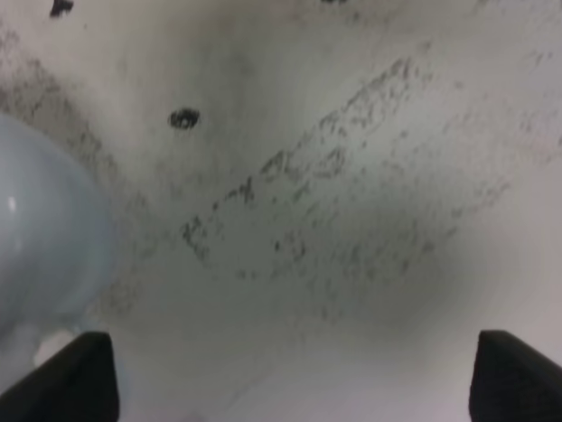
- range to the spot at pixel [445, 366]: 0.182 m.
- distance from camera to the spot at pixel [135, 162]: 0.202 m.
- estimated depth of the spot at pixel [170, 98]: 0.202 m.
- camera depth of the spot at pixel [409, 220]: 0.187 m.
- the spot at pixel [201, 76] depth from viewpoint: 0.201 m.
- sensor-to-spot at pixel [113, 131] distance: 0.204 m.
